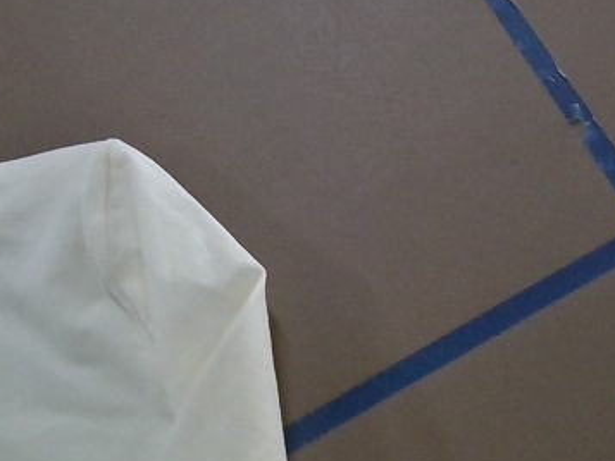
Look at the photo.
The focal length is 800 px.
(1) I want to know how far the surface at 260,24 is from the camera. Give it in inches. No need to be exact. Format: JSON
Solution: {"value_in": 14}
(2) how far is the surface at 388,169 from the surface at 18,410 in real life
Give it in inches. No need to be exact. Format: JSON
Solution: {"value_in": 7}
(3) Find the depth of the surface at 602,159. Give it in inches. No need to be exact. Format: JSON
Solution: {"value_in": 13}
(4) Has the surface at 214,322 got more than 20 inches of space between it and the camera? Format: JSON
Solution: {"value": false}
(5) Work out how far the surface at 260,24 is from the surface at 281,439. Give it in inches. No need to be exact. Format: JSON
Solution: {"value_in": 7}
(6) For this image, determine the depth of the surface at 526,217. Give it in inches. No need to be exact. Format: JSON
Solution: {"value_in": 13}
(7) How far is the surface at 388,169 from where the picture was taken? Give it in inches. No need to be exact. Format: JSON
Solution: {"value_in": 13}
(8) How far is the surface at 18,410 from where the picture was taken? Give it in inches. No need to be exact. Format: JSON
Solution: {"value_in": 12}
